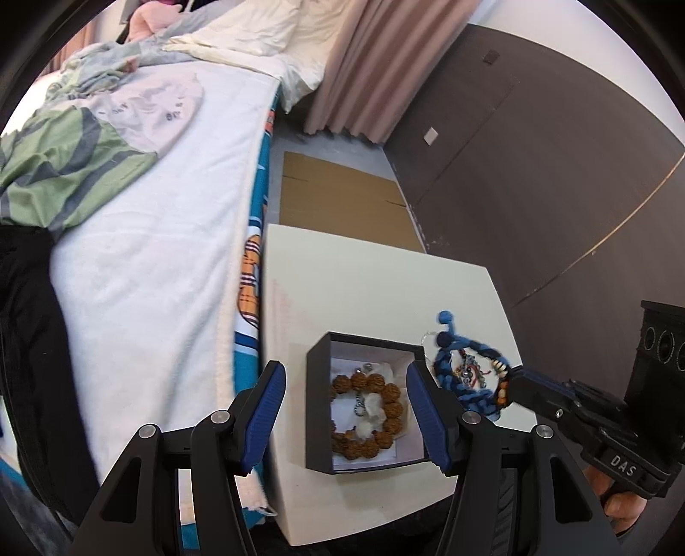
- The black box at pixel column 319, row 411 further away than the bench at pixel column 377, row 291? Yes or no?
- No
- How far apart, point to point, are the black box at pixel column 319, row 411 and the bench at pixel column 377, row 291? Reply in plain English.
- Taking depth into account, the black box at pixel column 319, row 411 and the bench at pixel column 377, row 291 are 189 mm apart.
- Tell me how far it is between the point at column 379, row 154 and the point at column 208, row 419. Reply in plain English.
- The point at column 379, row 154 and the point at column 208, row 419 are 1860 mm apart.
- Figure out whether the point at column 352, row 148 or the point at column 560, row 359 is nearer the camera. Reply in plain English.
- In the depth comparison of the point at column 560, row 359 and the point at column 352, row 148, the closer one is the point at column 560, row 359.
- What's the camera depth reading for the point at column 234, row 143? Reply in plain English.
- The z-distance from the camera to the point at column 234, row 143 is 386 mm.
